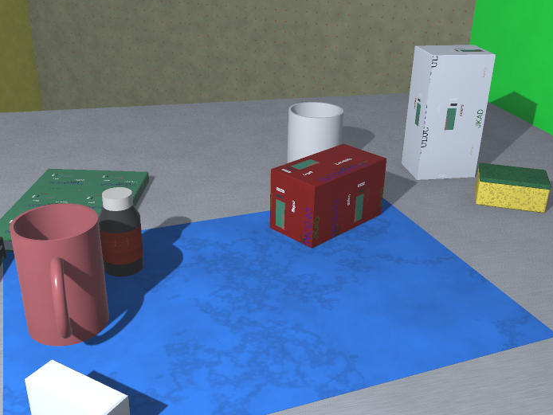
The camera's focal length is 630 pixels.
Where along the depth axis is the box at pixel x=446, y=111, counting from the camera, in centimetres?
~86.9 centimeters.

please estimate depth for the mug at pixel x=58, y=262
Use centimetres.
~50.6 centimeters.

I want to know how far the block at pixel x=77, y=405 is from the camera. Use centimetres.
~43.5 centimeters.

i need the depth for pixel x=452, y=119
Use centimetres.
~87.6 centimeters.

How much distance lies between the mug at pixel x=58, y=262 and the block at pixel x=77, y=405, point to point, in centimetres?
~12.3 centimeters.

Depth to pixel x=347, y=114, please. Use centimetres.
~119.1 centimeters.

